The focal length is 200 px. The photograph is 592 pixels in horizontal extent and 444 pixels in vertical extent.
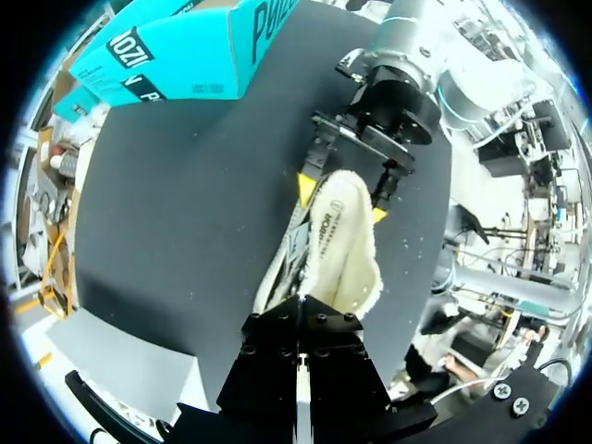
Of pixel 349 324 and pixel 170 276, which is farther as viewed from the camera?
pixel 170 276

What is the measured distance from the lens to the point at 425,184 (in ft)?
0.967

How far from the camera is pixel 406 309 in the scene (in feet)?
0.979

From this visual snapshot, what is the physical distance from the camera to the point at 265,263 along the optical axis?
24.1 centimetres

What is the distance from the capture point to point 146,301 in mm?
203

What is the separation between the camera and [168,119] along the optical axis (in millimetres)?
199

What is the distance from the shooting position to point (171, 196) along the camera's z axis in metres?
0.210

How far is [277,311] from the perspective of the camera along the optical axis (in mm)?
90

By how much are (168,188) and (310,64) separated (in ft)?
0.941

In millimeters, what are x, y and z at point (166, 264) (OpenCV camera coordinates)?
(-178, 48, 212)

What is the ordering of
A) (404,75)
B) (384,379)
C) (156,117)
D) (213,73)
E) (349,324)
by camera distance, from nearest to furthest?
(349,324) < (404,75) < (213,73) < (156,117) < (384,379)

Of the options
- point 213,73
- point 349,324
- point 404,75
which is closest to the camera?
point 349,324

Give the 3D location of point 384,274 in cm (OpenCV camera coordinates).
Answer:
(12.9, 7.3, 28.0)

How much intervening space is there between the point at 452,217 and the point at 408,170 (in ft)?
3.118

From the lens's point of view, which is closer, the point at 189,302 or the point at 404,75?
the point at 404,75

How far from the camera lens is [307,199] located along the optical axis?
0.205 m

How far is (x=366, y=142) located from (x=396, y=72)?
89 millimetres

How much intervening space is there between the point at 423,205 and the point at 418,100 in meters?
0.217

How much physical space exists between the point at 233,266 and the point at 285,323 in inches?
6.72

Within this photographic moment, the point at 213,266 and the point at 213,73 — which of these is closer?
the point at 213,73

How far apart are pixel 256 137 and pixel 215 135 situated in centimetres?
5.5

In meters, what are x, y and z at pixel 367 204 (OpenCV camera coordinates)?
(0.074, -0.025, 0.211)

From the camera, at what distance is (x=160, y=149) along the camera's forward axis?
0.658 ft
